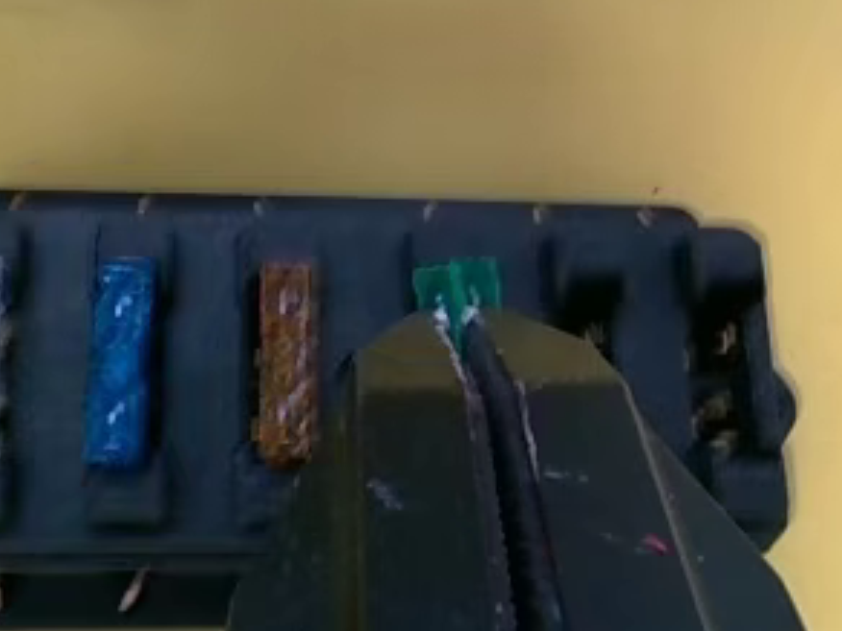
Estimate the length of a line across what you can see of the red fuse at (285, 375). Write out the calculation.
True span: about 2.1 cm
Edges: (285, 263), (285, 468)
Span in pixels = 468 - 263 = 205 px
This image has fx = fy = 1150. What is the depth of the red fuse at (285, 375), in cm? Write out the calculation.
Depth = focal length * true span / span in pixels = 1150 * 2.1 / 205 = 11.8 cm
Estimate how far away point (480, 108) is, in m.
0.151
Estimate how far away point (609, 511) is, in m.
0.068
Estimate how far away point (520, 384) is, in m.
0.079
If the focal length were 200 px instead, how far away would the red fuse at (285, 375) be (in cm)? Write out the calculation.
Depth = focal length * true span / span in pixels = 200 * 2.1 / 205 = 2.0 cm
